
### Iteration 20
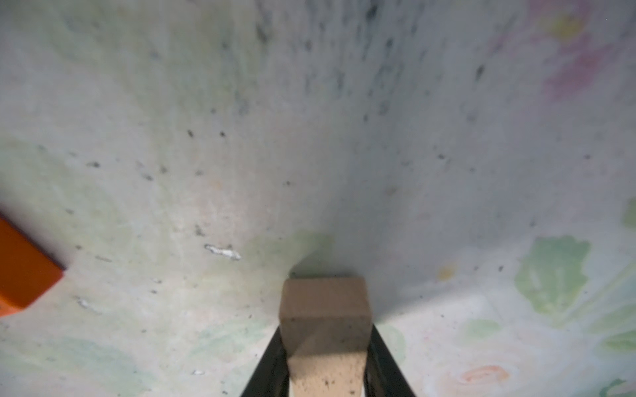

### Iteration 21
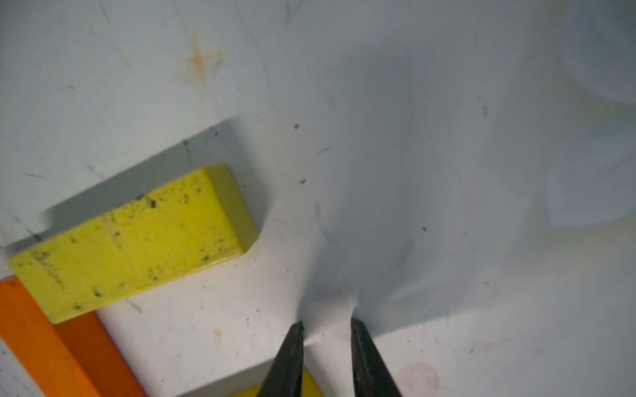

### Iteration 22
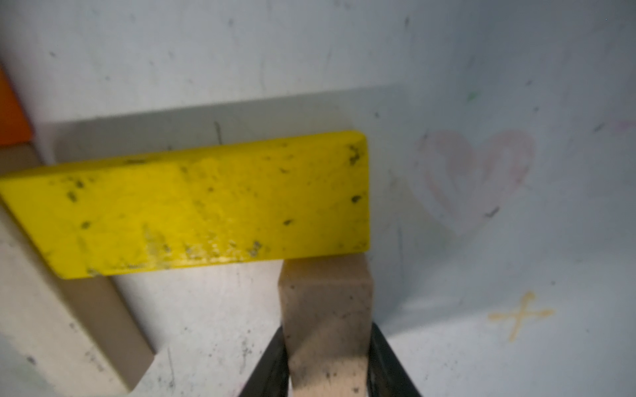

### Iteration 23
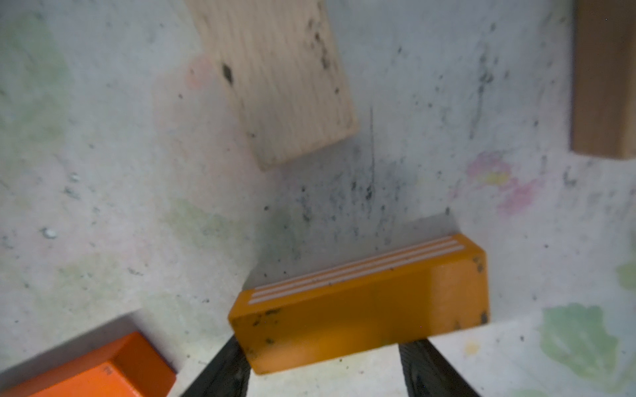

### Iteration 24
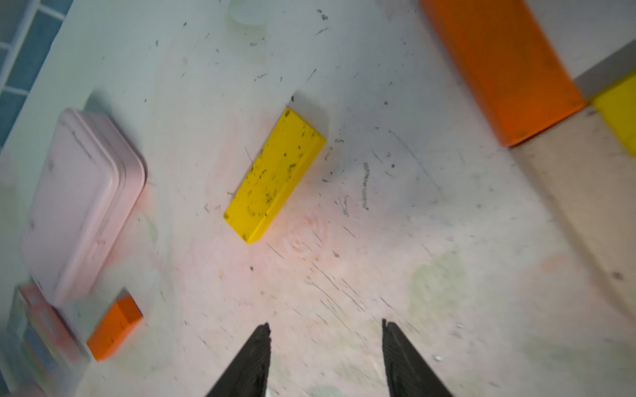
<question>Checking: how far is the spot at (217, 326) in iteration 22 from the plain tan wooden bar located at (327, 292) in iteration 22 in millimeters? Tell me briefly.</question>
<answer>Straight line: 57 mm.</answer>
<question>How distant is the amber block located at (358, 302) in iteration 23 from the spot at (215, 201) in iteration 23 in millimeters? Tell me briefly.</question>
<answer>~58 mm</answer>
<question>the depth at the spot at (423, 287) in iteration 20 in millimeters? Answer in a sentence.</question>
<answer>I'd estimate 88 mm.</answer>
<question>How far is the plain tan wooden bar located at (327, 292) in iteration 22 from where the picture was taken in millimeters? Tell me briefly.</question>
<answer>67 mm, roughly.</answer>
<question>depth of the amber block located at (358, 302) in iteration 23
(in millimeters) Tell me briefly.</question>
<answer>72 mm, roughly.</answer>
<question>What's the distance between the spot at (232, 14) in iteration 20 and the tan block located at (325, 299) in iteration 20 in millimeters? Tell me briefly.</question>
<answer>Around 74 mm, point to point.</answer>
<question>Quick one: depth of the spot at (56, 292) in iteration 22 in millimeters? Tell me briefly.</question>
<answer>Estimated at 67 mm.</answer>
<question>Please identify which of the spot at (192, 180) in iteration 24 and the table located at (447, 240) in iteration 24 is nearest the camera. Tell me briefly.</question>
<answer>Going with the table located at (447, 240) in iteration 24.</answer>
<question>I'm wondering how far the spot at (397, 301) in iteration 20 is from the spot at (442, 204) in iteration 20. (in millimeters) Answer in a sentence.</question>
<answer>That's roughly 43 mm.</answer>
